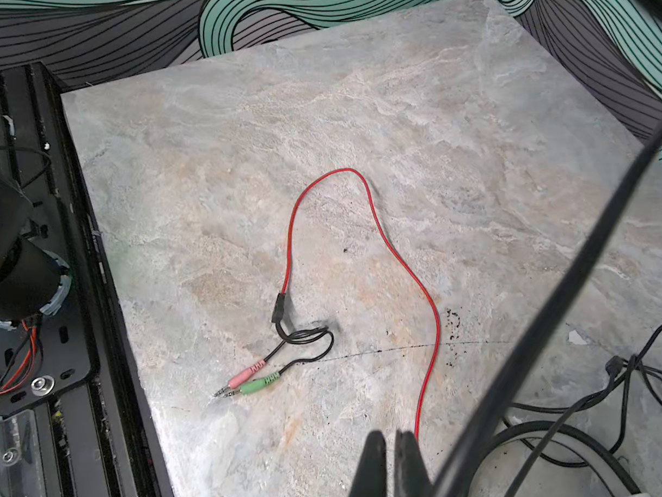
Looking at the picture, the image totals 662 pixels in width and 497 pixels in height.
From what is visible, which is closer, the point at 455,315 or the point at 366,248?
the point at 455,315

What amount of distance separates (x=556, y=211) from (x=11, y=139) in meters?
0.66

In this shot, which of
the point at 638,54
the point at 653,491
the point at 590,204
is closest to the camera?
the point at 653,491

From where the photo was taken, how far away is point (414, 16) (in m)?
0.62

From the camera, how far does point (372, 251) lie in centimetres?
42.0

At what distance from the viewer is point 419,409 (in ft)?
1.12

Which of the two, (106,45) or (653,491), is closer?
(653,491)

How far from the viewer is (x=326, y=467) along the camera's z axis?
32.8 cm

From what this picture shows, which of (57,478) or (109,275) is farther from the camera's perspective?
(109,275)

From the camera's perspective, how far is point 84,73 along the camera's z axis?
0.58 metres

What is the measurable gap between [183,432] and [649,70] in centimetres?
72.9

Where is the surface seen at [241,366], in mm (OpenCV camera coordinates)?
(-80, 104, 368)

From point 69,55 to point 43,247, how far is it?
285 millimetres

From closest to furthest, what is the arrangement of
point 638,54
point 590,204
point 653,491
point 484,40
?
1. point 653,491
2. point 590,204
3. point 638,54
4. point 484,40

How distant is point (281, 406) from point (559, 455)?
0.26 meters

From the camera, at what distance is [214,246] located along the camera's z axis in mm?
425

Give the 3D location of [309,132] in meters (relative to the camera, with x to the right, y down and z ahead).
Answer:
(-0.024, -0.145, 0.500)

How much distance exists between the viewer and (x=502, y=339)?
1.218 feet

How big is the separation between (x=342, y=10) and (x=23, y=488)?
700 millimetres

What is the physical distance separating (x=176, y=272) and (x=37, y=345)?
11.9 centimetres

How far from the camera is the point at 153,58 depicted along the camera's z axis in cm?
59.3

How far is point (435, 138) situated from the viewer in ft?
1.63

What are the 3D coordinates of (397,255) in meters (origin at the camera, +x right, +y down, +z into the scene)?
(0.080, 0.007, 0.417)
